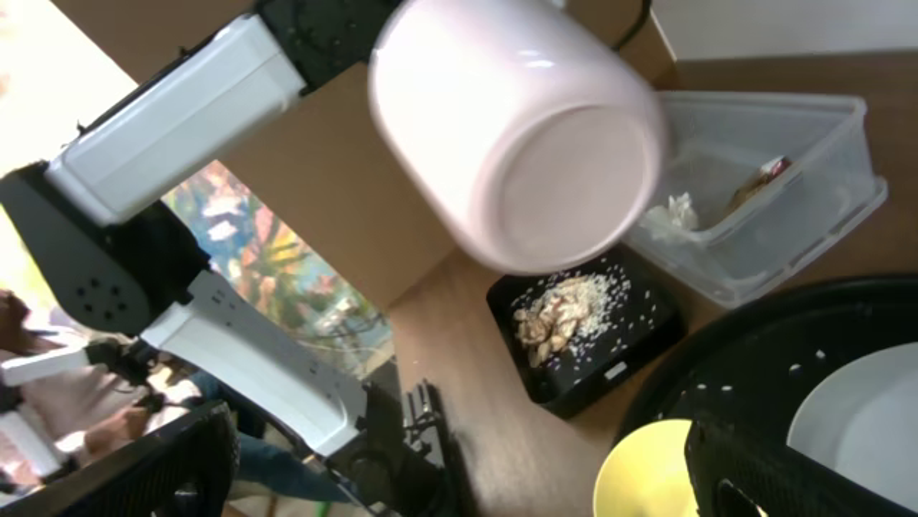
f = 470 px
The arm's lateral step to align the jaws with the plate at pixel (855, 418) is 11.2 in right.
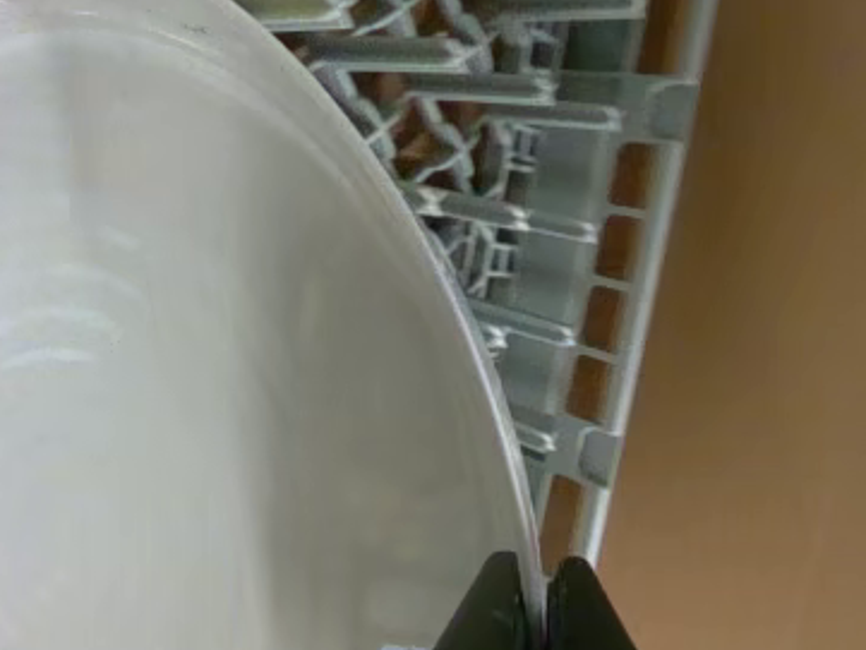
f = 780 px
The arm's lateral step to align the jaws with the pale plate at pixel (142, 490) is 2.6 in left.
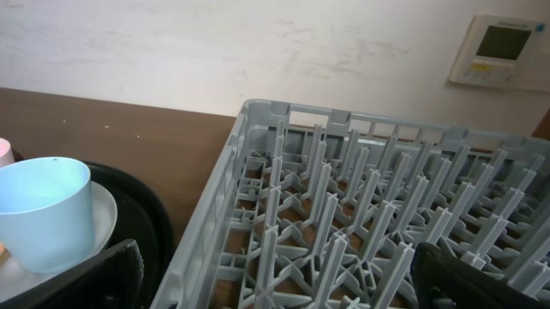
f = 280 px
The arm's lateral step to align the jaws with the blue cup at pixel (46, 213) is 6.6 in left.
